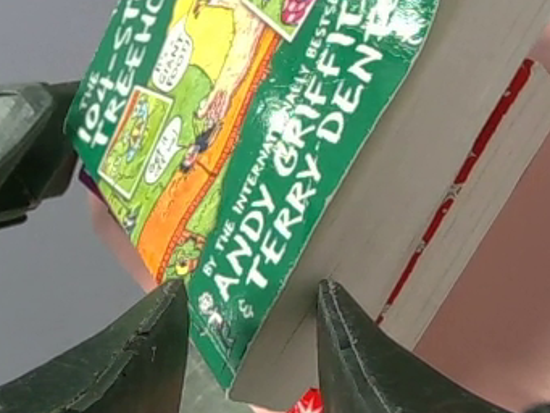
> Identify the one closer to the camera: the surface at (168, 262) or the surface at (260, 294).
The surface at (260, 294)
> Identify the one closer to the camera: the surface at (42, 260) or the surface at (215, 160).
The surface at (215, 160)
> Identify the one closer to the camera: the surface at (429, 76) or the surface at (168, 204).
The surface at (429, 76)
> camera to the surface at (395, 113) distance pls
Around 14.1 cm
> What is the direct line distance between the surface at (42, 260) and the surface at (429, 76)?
Around 70.8 cm
